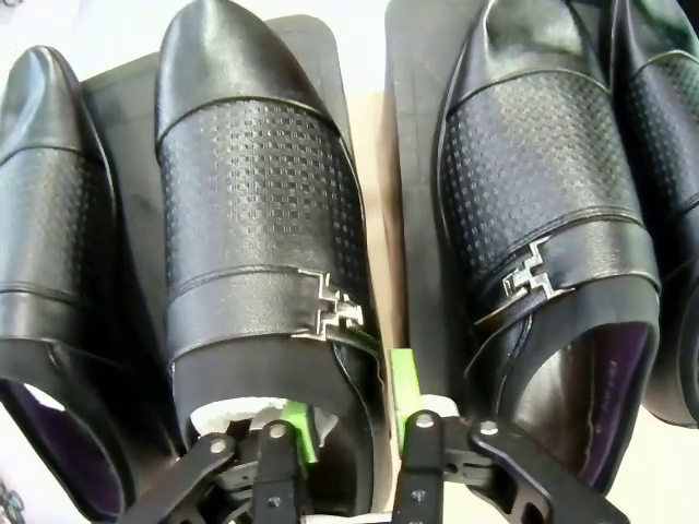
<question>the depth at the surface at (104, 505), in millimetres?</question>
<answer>Looks like 163 millimetres.</answer>
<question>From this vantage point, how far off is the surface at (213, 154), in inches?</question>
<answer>About 5.5 inches from the camera.</answer>
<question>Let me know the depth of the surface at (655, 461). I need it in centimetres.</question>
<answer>Looks like 29.2 centimetres.</answer>
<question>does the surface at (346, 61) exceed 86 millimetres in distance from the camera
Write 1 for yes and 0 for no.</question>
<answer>1</answer>
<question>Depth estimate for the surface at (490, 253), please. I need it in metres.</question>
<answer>It's 0.157 metres away.</answer>
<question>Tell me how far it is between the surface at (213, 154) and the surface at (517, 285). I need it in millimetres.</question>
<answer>Roughly 123 millimetres.</answer>
